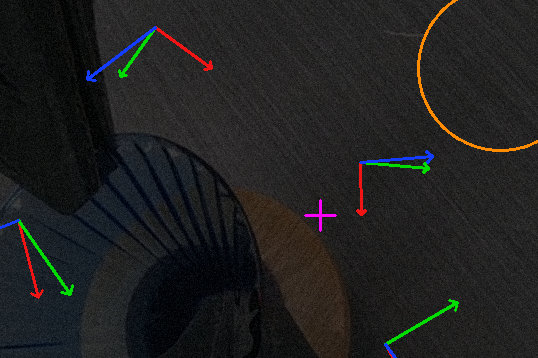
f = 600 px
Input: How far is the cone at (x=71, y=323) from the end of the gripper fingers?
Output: About 0.077 m.
